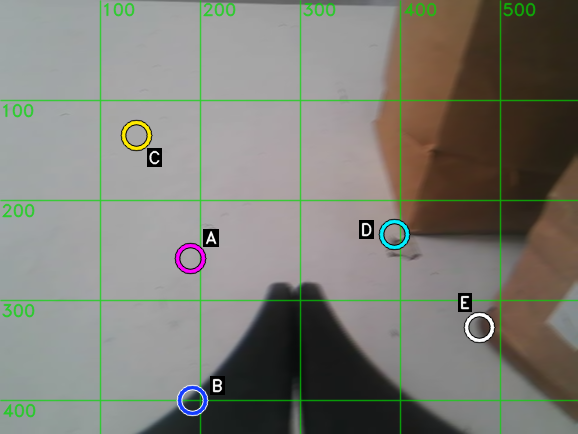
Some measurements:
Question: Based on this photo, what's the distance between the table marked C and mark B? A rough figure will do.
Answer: As the crow flies, the table marked C to mark B is 37 cm.

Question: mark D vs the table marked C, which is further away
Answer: Between the table marked C and mark D, the one that lies farther from the camera is the table marked C.

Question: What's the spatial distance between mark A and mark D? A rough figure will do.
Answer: In the real scene, mark A and mark D are separated by 15 cm, point to point.

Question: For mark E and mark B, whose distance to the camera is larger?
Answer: Of the two, mark E and mark B, the farther is mark E.

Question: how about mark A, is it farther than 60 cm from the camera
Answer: nope

